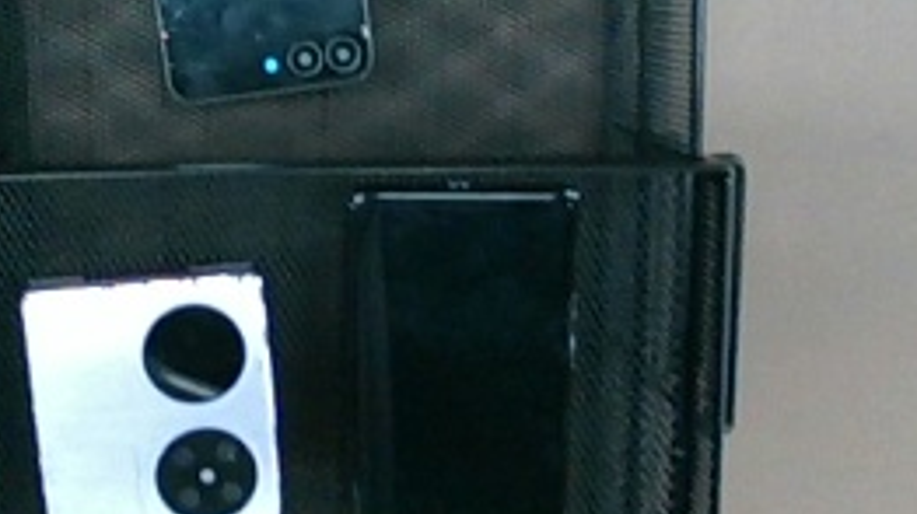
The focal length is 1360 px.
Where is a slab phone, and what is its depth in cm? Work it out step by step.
Position in the image: (463, 417)
Edges: (357, 422), (564, 426)
Size in the image = √((564 - 357)² + (426 - 422)²) = 207 px
Real size ≈ 6.6 cm
Distance = focal length · real size / size in the image = 1360 · 6.6 / 207 = 43.4 cm
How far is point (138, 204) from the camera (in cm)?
42.5
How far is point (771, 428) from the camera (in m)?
0.573
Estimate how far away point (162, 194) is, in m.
0.424
